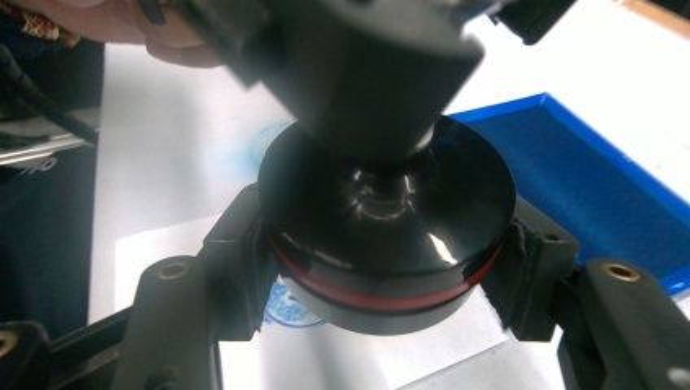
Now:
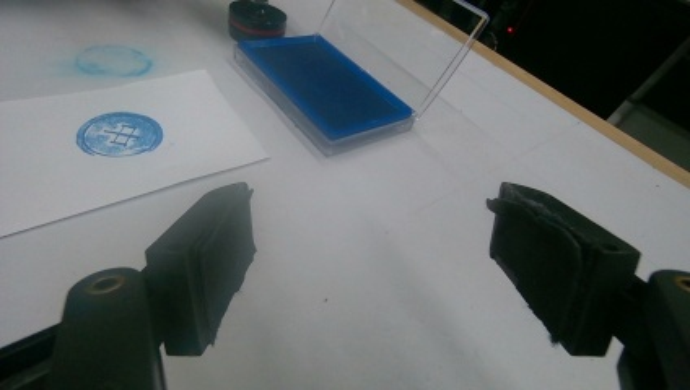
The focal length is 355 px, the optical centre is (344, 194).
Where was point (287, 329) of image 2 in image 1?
out of view
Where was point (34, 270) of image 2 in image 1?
out of view
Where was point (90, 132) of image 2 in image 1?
hidden
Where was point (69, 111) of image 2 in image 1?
hidden
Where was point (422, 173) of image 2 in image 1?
out of view
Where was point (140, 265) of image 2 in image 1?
out of view
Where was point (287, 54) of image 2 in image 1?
[508, 133]
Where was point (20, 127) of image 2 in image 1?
hidden
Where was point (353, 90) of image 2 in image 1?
[624, 201]
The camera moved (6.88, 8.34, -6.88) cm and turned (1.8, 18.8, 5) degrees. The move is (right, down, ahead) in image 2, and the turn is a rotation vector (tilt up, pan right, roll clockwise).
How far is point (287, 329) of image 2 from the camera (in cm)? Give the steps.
In image 1: out of view, so can't triangulate
Depth by eye ≈ 15.5 cm
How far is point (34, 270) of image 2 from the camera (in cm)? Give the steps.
In image 1: out of view, so can't triangulate
Depth by eye ≈ 14.6 cm
